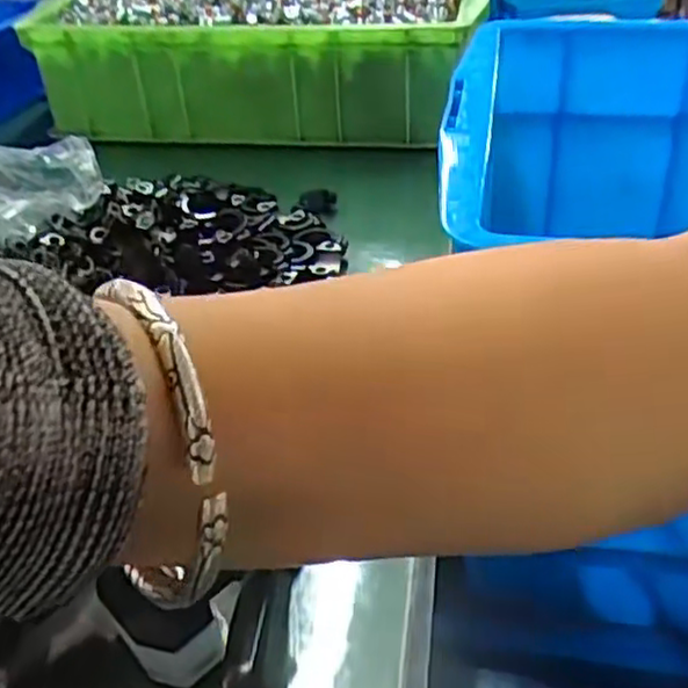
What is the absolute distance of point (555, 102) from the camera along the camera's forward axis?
2.144 ft

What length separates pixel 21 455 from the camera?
113mm

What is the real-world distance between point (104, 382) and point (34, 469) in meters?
0.018

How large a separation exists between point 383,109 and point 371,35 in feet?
0.215

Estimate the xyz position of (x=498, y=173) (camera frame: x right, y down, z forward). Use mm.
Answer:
(136, -150, 705)

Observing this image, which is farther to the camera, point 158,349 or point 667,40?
point 667,40

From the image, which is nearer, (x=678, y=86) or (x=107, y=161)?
(x=678, y=86)

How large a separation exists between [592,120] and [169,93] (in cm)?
36.0

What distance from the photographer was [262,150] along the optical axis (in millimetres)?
725

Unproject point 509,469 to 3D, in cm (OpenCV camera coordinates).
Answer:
(4.3, 3.2, 21.0)

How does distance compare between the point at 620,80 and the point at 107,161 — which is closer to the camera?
the point at 620,80

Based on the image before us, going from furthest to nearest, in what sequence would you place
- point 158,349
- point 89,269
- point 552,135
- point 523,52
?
1. point 552,135
2. point 523,52
3. point 89,269
4. point 158,349

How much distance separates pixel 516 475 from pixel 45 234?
425 mm

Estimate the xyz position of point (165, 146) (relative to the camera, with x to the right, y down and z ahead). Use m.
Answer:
(-0.164, -0.181, 0.734)

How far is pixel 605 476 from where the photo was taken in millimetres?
228

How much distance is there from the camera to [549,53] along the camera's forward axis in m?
0.619

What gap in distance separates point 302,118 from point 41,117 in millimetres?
285

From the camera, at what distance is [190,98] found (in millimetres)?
694

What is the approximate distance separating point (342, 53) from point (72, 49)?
0.768ft

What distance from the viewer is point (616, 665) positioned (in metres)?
0.503

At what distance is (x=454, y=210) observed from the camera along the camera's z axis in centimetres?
38.6

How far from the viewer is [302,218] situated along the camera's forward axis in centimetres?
58.1

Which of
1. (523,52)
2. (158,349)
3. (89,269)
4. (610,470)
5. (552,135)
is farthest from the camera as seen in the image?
(552,135)
